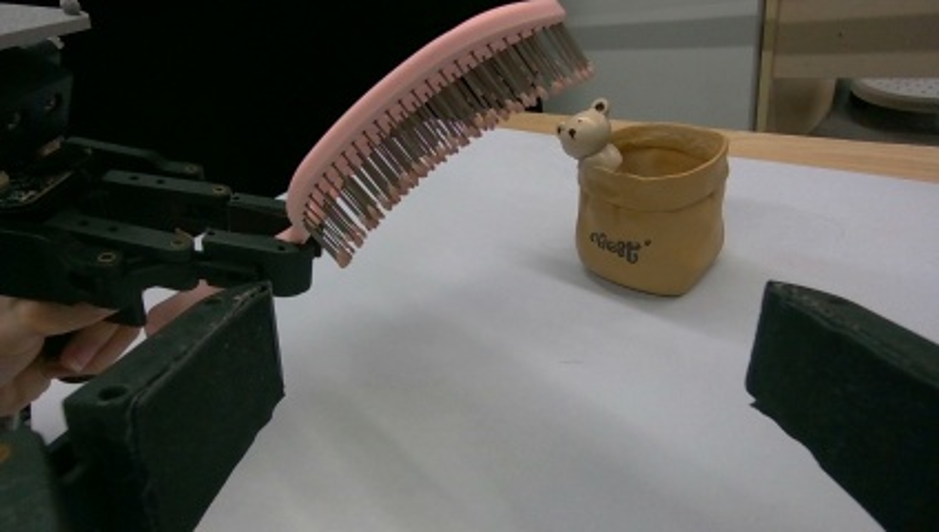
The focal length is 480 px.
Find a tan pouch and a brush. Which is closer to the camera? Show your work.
Tan pouch: pixel (649, 211), depth ≈ 24.6 cm
Brush: pixel (506, 58), depth ≈ 14.6 cm
Comparison: 14.6 < 24.6
Answer: brush
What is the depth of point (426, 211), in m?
0.440
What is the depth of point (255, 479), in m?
0.240
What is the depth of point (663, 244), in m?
0.253
